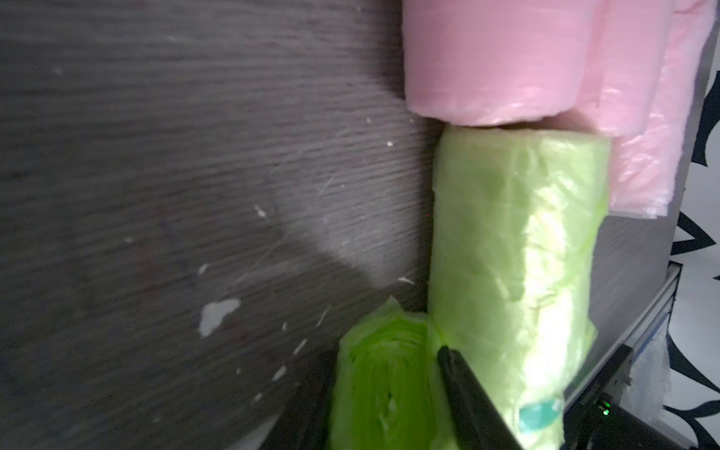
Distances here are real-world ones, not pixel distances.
distance the spot at pixel (424, 89) and the spot at pixel (276, 163)
Answer: ~1.7 inches
distance the spot at pixel (312, 187) and the spot at pixel (223, 117)
Answer: ~1.0 inches
distance the spot at pixel (340, 237) and the spot at pixel (638, 324)
Answer: ~17.6 inches
Estimate depth: the spot at pixel (638, 324).
Answer: ~13.7 inches
Work out how far the spot at pixel (424, 89) is from the camera's viewpoint.
Answer: ~2.9 inches
Which is farther from the spot the photo was taken from, the spot at pixel (223, 117) or the spot at pixel (283, 346)?
Answer: the spot at pixel (283, 346)
Estimate how far from the lens the spot at pixel (340, 237) is.
Answer: ~3.6 inches
Need depth of the spot at pixel (312, 187) from the camera.
Answer: ~3.3 inches
